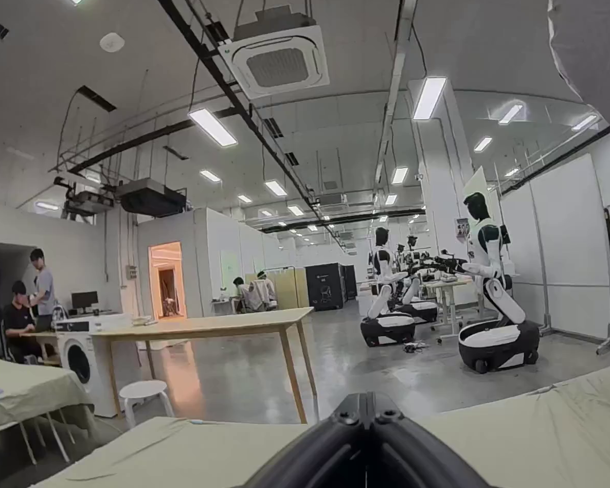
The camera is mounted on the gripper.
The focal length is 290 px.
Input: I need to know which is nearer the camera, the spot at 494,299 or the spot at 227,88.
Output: spot at 494,299
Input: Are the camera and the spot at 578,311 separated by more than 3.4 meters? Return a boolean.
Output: False
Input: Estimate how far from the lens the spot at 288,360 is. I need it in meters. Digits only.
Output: 1.73
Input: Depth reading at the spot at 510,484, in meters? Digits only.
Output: 0.35
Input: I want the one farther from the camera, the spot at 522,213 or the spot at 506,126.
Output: spot at 506,126
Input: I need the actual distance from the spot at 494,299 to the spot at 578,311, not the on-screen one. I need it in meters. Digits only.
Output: 1.06
